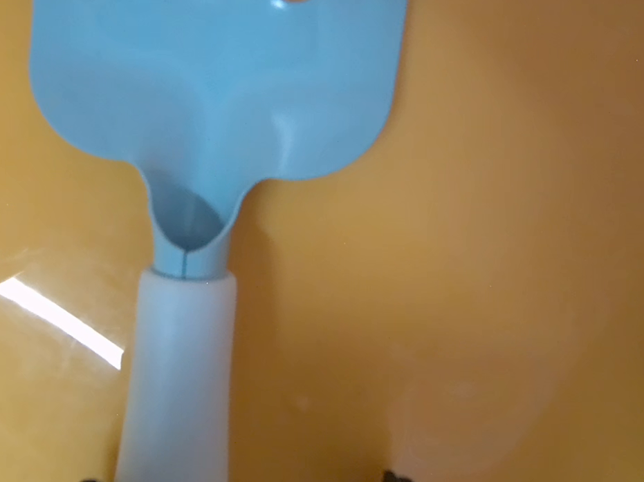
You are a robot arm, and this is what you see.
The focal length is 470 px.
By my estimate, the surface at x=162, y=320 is 76 millimetres from the camera.
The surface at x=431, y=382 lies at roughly 104 millimetres from the camera.
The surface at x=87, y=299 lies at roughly 89 millimetres from the camera.
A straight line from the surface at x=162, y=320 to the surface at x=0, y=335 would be 41 millimetres long.
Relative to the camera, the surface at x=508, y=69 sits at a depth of 95 millimetres.
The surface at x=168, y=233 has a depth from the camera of 81 millimetres.
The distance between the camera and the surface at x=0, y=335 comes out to 87 millimetres.
